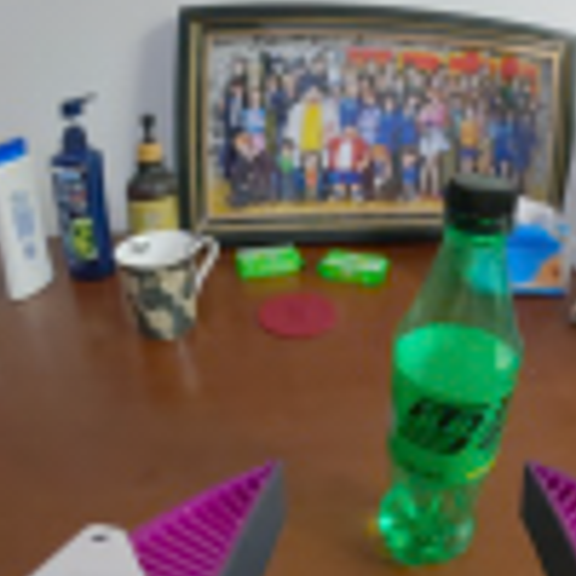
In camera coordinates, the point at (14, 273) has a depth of 24 in.
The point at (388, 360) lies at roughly 20 in from the camera.
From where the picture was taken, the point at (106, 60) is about 28 in away.
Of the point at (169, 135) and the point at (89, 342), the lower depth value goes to the point at (89, 342).
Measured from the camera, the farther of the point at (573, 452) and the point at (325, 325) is the point at (325, 325).
